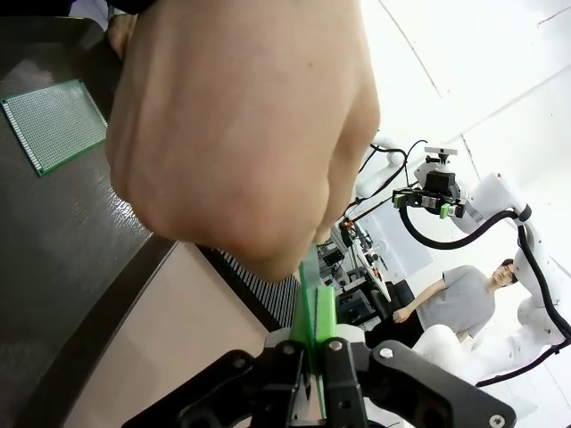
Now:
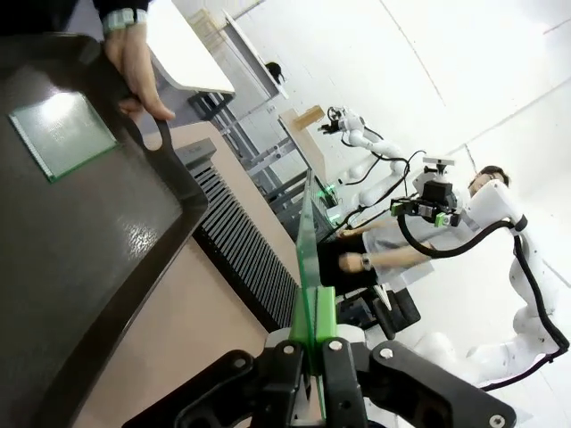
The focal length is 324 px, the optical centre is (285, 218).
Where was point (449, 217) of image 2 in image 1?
[454, 208]
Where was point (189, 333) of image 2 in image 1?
[186, 337]
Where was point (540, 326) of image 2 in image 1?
[546, 317]
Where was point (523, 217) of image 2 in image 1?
[527, 206]
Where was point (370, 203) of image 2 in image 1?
[368, 195]
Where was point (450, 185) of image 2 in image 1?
[453, 174]
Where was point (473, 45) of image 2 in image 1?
[467, 35]
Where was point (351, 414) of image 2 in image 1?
on the gripper
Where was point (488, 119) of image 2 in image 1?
[484, 108]
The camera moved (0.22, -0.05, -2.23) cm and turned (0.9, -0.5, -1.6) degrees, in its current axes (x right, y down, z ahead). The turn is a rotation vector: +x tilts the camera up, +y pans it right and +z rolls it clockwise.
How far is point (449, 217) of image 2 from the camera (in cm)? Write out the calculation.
Same point in image 1: (454, 208)
Lens distortion: too large to triangulate
Estimated depth: about 56.7 cm
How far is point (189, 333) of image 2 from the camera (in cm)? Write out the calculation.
Same point in image 1: (186, 337)
Lens distortion: too large to triangulate
Estimated depth: about 36.2 cm
